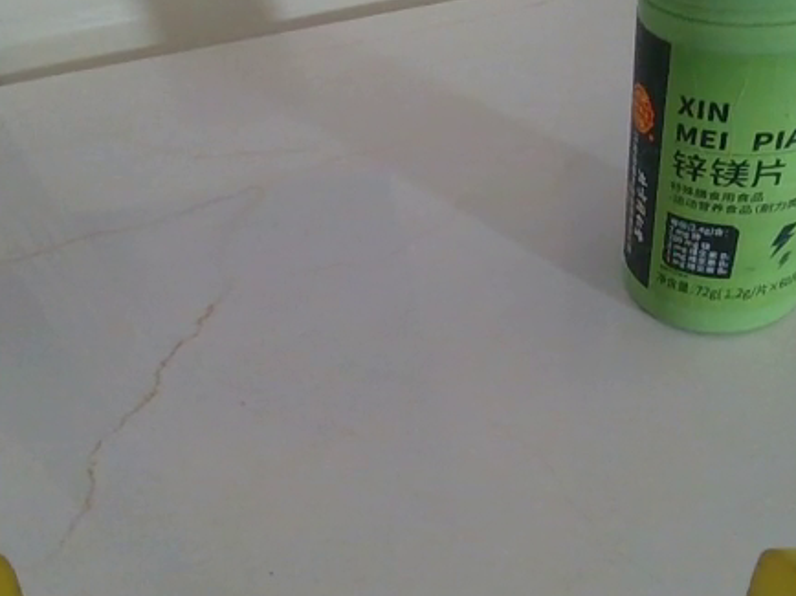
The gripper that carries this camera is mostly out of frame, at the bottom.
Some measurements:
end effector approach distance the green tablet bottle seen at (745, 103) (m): 0.085
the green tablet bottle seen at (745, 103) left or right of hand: right
